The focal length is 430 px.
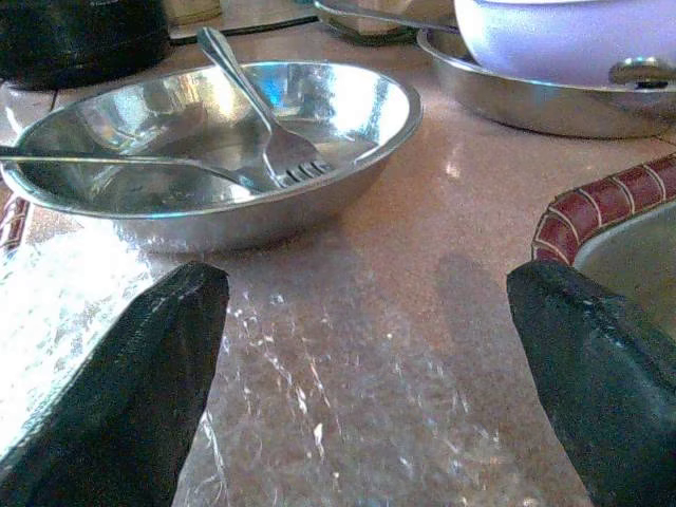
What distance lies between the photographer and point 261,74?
9.29 inches

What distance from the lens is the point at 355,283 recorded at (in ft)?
0.467

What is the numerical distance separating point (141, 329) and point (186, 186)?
142 millimetres

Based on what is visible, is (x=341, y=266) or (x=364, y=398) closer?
(x=364, y=398)

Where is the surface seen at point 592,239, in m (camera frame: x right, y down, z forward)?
(0.102, -0.004, 0.169)

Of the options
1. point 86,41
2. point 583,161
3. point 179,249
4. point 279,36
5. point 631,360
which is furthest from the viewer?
point 279,36

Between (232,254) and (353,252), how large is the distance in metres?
0.045

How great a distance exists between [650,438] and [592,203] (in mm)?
138

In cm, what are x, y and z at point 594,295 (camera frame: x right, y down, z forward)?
(4.5, 0.8, 7.5)

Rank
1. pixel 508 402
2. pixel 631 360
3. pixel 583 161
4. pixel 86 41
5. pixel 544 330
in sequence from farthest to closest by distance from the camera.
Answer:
pixel 86 41, pixel 583 161, pixel 508 402, pixel 544 330, pixel 631 360

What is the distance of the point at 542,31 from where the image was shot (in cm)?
19.0

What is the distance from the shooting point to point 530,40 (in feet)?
0.642

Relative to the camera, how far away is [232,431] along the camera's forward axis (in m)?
0.105

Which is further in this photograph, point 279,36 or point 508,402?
point 279,36

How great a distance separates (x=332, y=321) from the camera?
0.130 meters

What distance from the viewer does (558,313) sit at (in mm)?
78

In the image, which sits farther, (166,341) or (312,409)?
(312,409)

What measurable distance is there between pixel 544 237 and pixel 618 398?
0.103 m

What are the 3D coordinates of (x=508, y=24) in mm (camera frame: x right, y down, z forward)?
(81, -106, 199)

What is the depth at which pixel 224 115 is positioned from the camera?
23.4 cm

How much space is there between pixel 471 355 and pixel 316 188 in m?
0.066

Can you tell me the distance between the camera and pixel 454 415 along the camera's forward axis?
104mm
